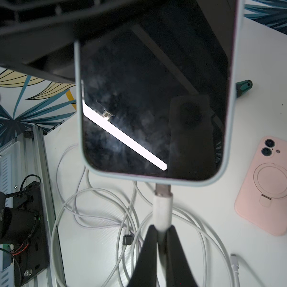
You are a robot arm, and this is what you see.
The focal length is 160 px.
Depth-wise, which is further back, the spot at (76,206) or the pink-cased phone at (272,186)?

spot at (76,206)

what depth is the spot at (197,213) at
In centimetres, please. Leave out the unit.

28.7

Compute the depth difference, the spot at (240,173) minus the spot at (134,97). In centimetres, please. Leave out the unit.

21.6

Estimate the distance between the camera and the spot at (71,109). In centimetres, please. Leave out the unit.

61.6

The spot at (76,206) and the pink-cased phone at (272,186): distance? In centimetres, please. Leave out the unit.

40.2

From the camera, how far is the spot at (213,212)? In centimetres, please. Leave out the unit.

27.7

